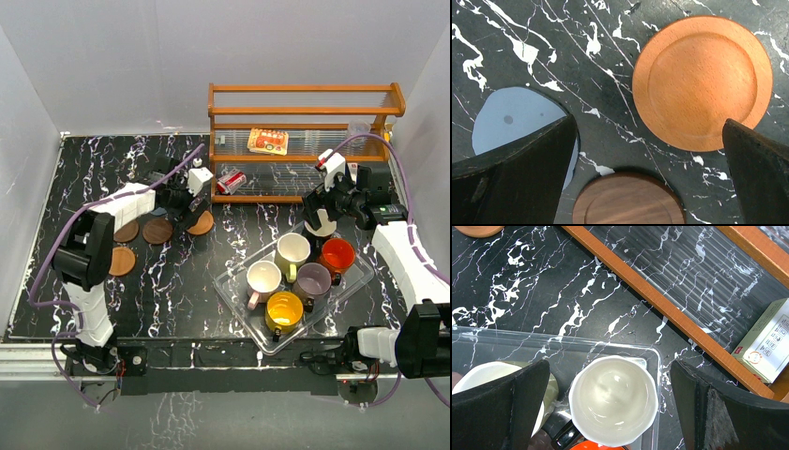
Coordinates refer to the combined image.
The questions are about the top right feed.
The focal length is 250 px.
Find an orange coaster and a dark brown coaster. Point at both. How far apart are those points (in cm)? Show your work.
Orange coaster: pixel (702, 82), depth ≈ 16.0 cm
Dark brown coaster: pixel (627, 212), depth ≈ 19.0 cm
Difference in the image plane ≈ 11.0 cm
Depth difference = 19.0 - 16.0 = 3.0 cm
Straight-line distance = √(difference in the image plane² + depth difference²) = √(11.0² + 3.0²) = 11.4 cm
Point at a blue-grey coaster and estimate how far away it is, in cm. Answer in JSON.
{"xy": [513, 122], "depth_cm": 18.2}
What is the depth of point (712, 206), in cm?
19.0
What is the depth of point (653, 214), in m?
0.188
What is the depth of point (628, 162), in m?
0.186
